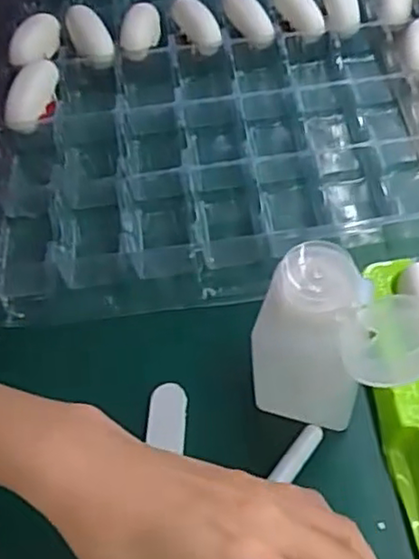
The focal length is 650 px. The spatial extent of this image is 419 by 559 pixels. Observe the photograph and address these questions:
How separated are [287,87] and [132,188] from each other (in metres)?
0.140

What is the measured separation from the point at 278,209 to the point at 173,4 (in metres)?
0.221

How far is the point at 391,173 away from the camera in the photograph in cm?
44.8

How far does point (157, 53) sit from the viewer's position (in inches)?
20.74

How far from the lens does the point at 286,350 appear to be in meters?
0.300

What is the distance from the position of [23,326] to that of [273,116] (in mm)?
239

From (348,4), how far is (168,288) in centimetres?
29.2

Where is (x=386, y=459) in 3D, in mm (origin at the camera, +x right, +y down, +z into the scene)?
(93, 94, 327)

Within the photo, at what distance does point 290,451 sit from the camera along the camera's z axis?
1.086ft

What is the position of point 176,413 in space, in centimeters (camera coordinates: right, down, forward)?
(-1.7, 7.5, 36.7)

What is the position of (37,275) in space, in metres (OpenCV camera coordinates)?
(-0.099, -0.002, 0.402)

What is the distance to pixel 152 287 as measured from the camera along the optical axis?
1.361 feet

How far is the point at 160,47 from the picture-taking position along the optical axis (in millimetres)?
527

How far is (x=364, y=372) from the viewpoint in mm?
246

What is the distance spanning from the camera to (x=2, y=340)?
1.350 ft

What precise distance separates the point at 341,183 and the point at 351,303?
197 millimetres

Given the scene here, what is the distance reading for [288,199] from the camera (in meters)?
0.452
